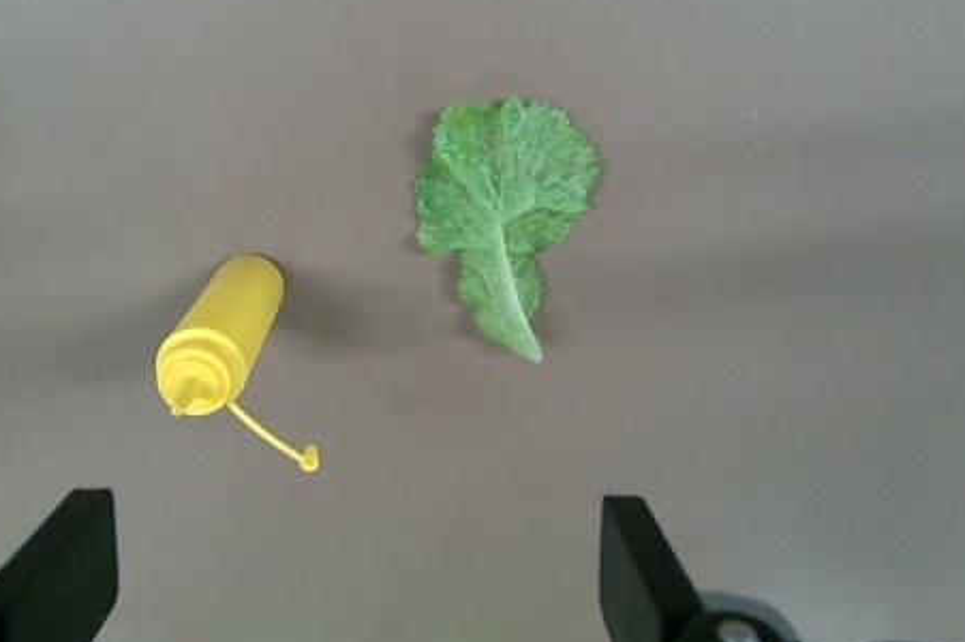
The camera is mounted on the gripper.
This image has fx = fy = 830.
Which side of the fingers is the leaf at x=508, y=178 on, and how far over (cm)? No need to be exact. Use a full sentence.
The side offset from the fingertips to the leaf at x=508, y=178 works out to 7 cm to the right.

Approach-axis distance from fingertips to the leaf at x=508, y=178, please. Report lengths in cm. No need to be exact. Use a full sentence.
For the fingertips to be even with the leaf at x=508, y=178, the arm must advance 37 cm.

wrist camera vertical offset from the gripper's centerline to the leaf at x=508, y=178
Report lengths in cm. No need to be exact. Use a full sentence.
The gripper's vertical error to the leaf at x=508, y=178, expressed in its own frame, is 4 cm up.

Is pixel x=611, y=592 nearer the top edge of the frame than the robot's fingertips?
No.

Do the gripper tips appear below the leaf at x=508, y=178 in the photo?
Yes.

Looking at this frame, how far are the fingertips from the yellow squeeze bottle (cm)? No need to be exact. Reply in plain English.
Distance from the fingertips to the yellow squeeze bottle: 27 cm.

